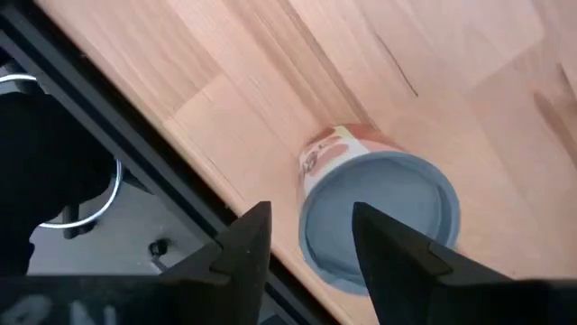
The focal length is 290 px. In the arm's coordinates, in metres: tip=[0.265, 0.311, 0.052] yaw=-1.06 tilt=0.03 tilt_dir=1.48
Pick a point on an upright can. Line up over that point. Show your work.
Upright can: at (338, 208)
Where the gripper would land: (317, 206)
Error right in the picture ≈ 0.009 m
Error up in the picture ≈ -0.002 m
Picture right, in the arm's axes = (cos(yaw), sin(yaw)) = (cos(-1.06), sin(-1.06)) = (0.489, -0.872)
Picture up, in the arm's axes = (-sin(yaw), cos(yaw)) = (0.872, 0.489)
Move = error right * picture right + error up * picture up = 0.009 * (0.489, -0.872) + (-0.002) * (0.872, 0.489) = (0.003, -0.009) m
Target = tip + move = (0.265, 0.311) + (0.003, -0.009) = (0.268, 0.302) m
Distance to move = sqrt(0.003^2 + (-0.009)^2) = 0.009 m
Lined up already (within 0.02 m)? 0.009 < 0.02, so yes
